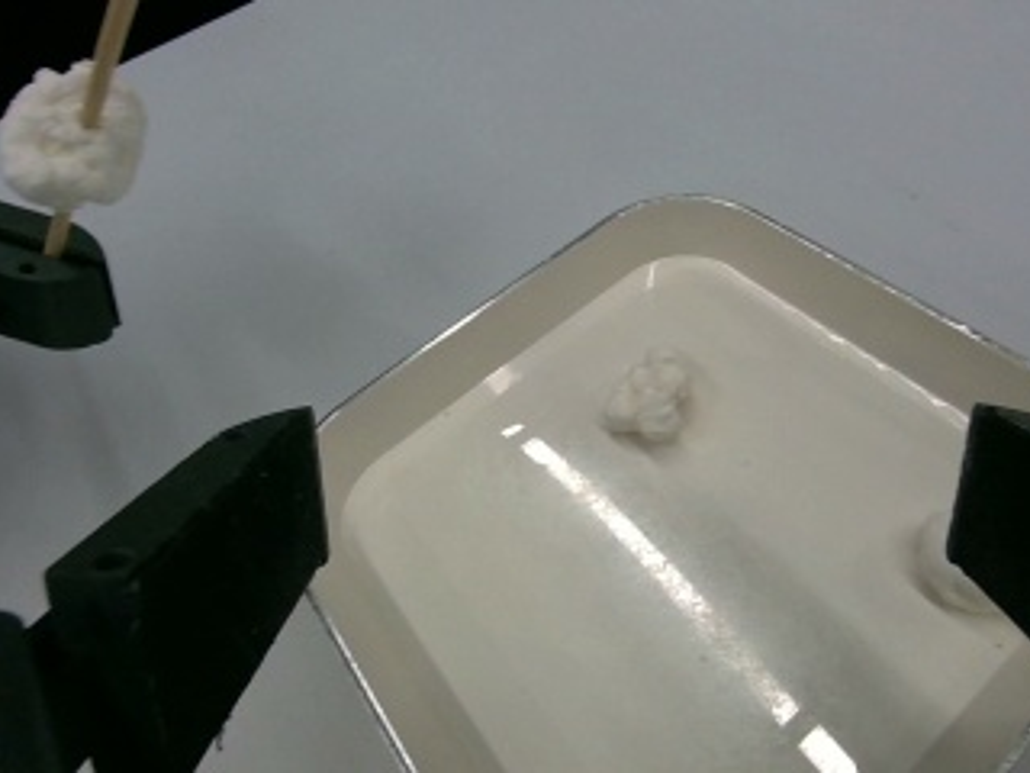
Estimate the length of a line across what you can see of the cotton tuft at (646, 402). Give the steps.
Real size ≈ 2.2 cm
Edges: (642, 438), (653, 355)
Size in pixels = sqrt((653 - 642)^2 + (438 - 355)^2) = 84 px
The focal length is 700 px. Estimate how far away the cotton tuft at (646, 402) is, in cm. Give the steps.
Depth = focal length * real size / size in pixels = 700 * 2.2 / 84 = 18.3 cm
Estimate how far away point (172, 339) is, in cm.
23.9
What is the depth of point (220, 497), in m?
0.068
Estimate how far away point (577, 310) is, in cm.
20.7
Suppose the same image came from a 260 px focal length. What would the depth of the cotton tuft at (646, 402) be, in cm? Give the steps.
Depth = focal length * real size / size in pixels = 260 * 2.2 / 84 = 6.8 cm
